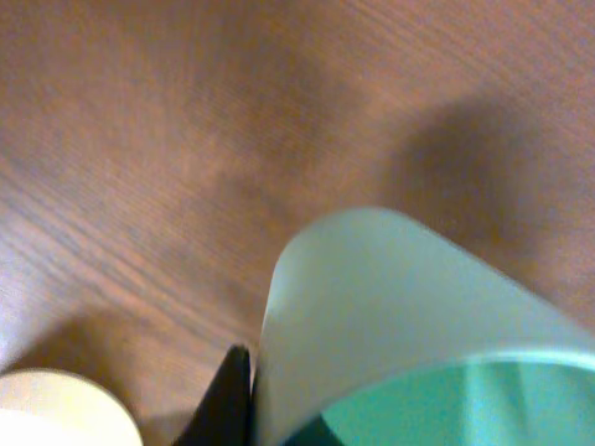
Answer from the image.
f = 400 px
I want to know how far point 140,346 is from the camera. Round it.
=> 8 in from the camera.
the depth at point 186,133? Round it.
=> Around 7 in.
Could you tell me how far apart point 140,346 and point 25,92 really are? Round it.
=> Straight line: 5 in.
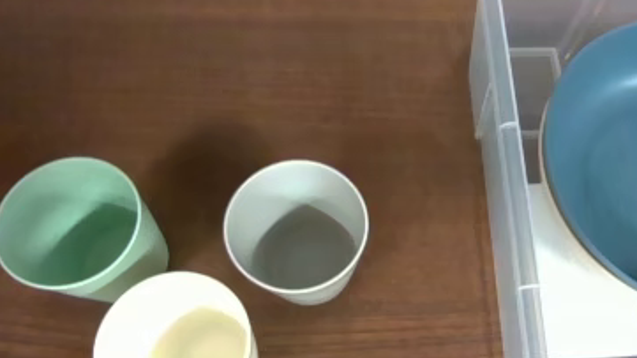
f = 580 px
I want to know how far point 304,221 is from the camera. Round it.
=> 15 in from the camera.
the depth at point 260,177? Round it.
=> Around 13 in.
Could you tell me how far apart point 166,200 and point 260,177 really are? Round it.
=> Straight line: 5 in.
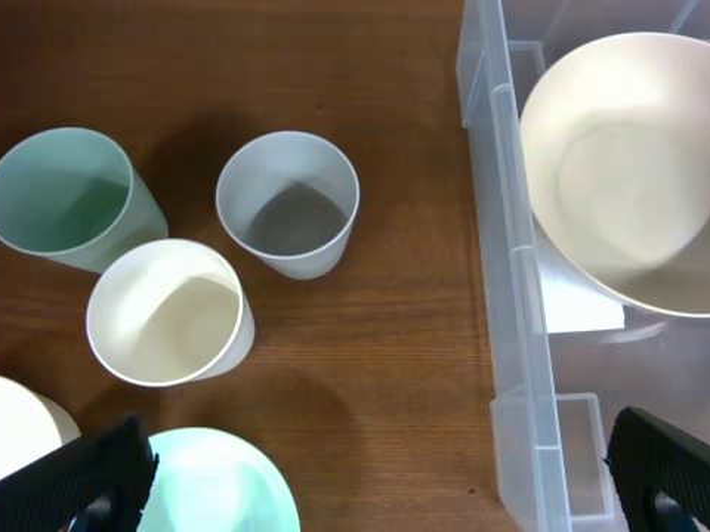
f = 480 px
I want to know how far point 136,444 is from the camera. Round it.
=> 4 in from the camera.
the depth at point 372,271? Round it.
=> Around 13 in.
Could you tell me how far apart point 105,114 and point 379,288 really are? Round it.
=> Straight line: 10 in.
